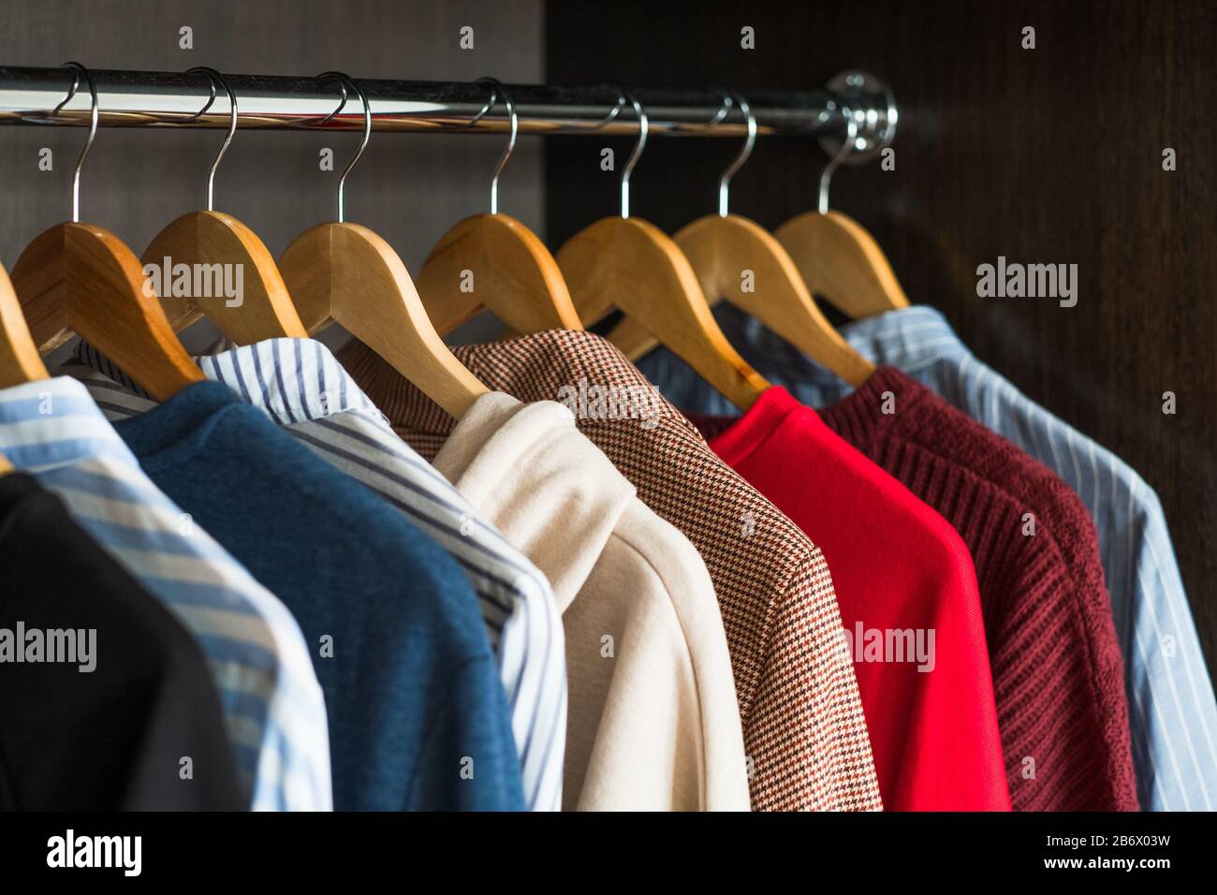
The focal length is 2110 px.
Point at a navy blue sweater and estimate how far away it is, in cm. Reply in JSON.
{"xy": [348, 598], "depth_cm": 95.3}
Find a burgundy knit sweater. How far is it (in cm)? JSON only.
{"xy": [1018, 590], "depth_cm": 118.5}
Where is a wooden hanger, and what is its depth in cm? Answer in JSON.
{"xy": [373, 296], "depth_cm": 116.9}
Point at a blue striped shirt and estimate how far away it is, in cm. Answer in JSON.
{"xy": [420, 499], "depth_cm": 101.4}
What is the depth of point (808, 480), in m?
1.20
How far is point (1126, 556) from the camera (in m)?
1.24
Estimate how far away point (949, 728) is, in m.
1.12
